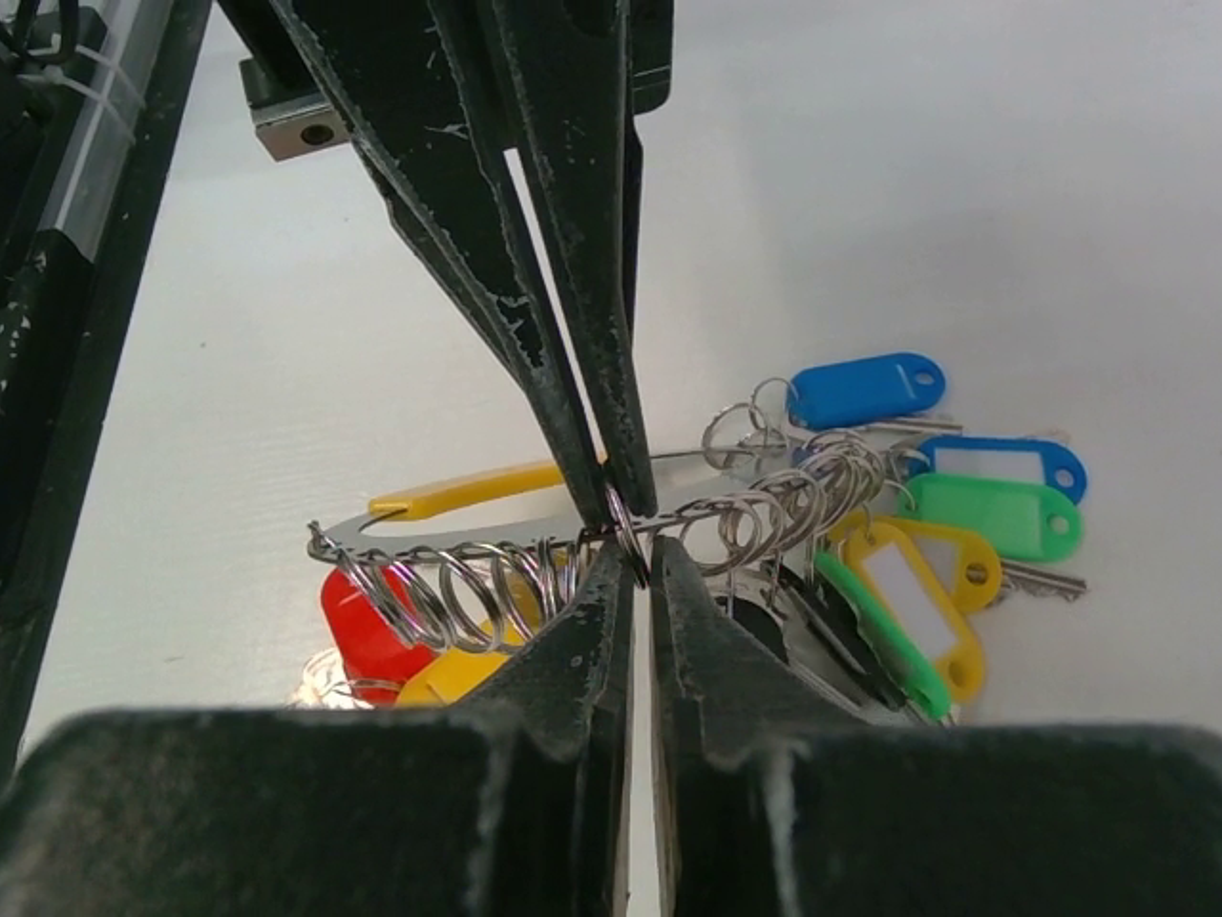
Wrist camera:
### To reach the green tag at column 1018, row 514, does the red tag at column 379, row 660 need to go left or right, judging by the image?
right

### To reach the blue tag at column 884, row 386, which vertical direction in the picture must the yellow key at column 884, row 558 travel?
up

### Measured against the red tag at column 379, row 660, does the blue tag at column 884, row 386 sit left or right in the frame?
right

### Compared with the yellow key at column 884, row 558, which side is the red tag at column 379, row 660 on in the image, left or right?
left

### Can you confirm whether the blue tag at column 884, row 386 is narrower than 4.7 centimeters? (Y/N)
Y

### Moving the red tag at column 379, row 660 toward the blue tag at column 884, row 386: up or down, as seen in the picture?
up

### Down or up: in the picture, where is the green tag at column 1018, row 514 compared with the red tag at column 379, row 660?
up

